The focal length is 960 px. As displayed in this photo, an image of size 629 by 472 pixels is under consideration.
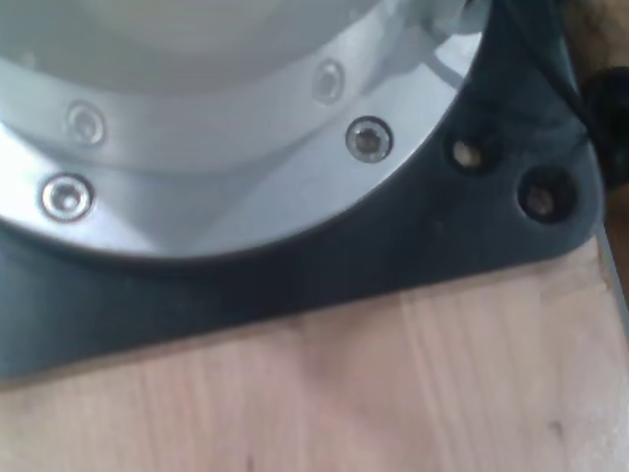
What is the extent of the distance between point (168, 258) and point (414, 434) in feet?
0.192

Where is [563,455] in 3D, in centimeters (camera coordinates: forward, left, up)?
(18.4, -4.8, -4.3)

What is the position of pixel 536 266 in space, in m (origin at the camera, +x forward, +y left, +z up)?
(0.191, -0.044, -0.006)

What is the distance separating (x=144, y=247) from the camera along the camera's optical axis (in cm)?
16.4

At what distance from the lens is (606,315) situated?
190 millimetres

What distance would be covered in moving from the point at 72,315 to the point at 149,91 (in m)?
0.078

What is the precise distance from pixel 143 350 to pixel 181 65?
0.094m

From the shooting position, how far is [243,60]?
0.099 m

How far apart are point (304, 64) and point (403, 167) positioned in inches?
2.70

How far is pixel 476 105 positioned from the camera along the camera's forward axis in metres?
0.175

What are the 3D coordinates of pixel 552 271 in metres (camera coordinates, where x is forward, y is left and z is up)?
(0.191, -0.047, -0.007)

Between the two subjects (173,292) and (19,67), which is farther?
(173,292)

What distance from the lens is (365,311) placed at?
0.187 m

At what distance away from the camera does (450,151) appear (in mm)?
172

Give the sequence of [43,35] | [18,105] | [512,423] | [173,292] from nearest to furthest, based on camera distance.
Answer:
[43,35], [18,105], [173,292], [512,423]

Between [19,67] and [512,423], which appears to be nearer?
[19,67]

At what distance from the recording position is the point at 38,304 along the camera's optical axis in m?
0.170

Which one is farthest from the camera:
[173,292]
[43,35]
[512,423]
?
[512,423]

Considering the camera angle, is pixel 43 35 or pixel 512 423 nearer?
pixel 43 35

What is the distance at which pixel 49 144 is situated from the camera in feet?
0.422

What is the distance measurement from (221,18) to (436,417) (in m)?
0.114

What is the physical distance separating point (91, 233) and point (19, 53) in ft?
0.237

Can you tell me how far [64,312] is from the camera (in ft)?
0.560
